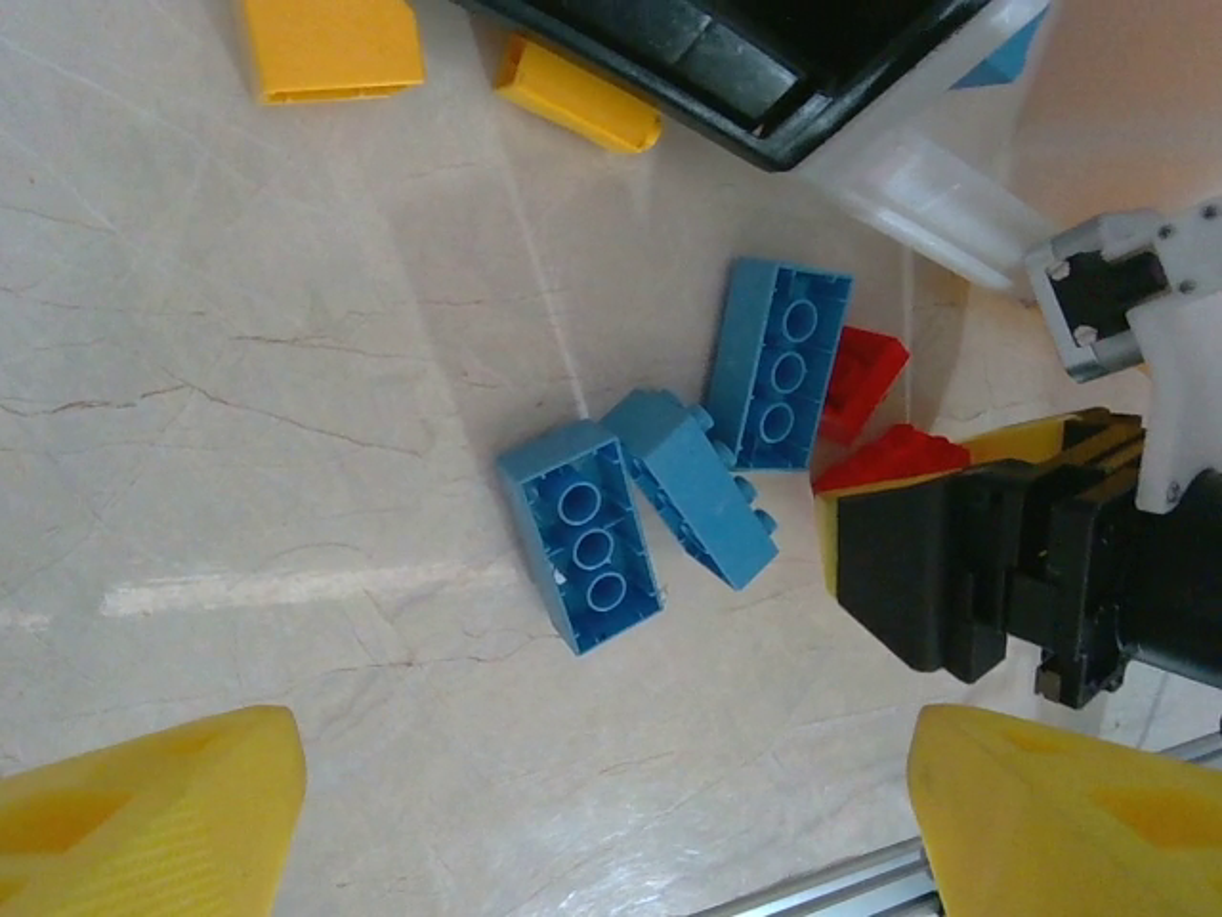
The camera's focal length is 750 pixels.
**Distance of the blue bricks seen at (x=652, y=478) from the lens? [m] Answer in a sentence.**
From where the picture was taken, the blue bricks seen at (x=652, y=478) is about 0.217 m away.

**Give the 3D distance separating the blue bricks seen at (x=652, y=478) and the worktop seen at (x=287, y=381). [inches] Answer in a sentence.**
The blue bricks seen at (x=652, y=478) and the worktop seen at (x=287, y=381) are 4.0 in apart.

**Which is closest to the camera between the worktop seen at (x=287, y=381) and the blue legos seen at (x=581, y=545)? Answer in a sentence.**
In the comparison between the worktop seen at (x=287, y=381) and the blue legos seen at (x=581, y=545), the closer to the camera is the worktop.

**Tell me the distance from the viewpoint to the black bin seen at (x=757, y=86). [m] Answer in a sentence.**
From the lens, the black bin seen at (x=757, y=86) is about 0.176 m away.

